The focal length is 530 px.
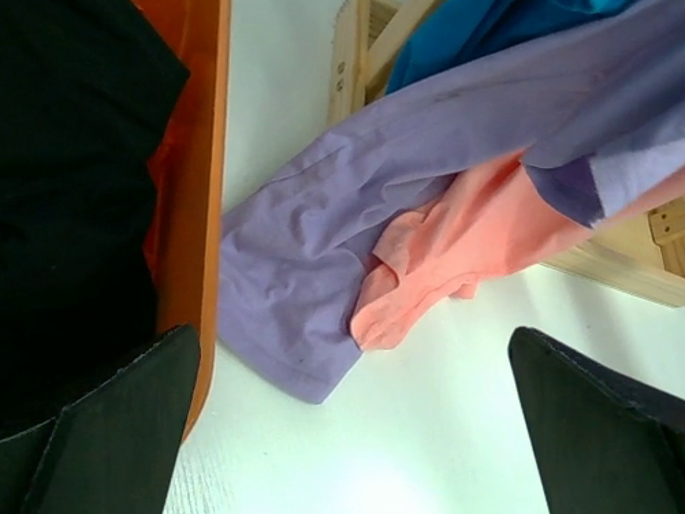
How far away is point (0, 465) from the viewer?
6.8cm

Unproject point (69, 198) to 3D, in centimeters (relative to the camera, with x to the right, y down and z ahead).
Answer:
(-13.6, -2.9, 27.1)

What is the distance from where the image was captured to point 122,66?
0.907 feet

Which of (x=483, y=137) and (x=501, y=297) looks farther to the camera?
(x=501, y=297)

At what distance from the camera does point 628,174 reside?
251mm

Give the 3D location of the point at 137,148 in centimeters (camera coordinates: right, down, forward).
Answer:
(-10.8, -5.7, 28.6)

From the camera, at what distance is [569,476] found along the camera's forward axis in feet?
0.347

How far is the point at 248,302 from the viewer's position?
42.7cm

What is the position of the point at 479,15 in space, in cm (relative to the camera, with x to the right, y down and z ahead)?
(9.7, -17.1, 37.6)

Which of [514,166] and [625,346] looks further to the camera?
[625,346]

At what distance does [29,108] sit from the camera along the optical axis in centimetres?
25.8

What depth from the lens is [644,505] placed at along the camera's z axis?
0.078 meters

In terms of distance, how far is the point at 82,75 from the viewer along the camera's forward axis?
0.266 metres

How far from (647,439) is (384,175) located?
0.364 meters

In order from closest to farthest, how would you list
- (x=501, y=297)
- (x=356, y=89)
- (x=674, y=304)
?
(x=356, y=89), (x=501, y=297), (x=674, y=304)

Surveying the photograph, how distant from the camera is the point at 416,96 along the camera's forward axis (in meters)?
0.389

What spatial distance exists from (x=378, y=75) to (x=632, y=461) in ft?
1.536

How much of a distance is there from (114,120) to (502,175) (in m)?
0.316

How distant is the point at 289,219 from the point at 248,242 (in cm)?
3.9

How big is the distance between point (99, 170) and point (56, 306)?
0.238ft

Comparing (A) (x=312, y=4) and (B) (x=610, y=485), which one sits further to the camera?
(A) (x=312, y=4)

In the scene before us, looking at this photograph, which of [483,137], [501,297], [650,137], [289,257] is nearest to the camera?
[650,137]

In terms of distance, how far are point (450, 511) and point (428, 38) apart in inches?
15.35
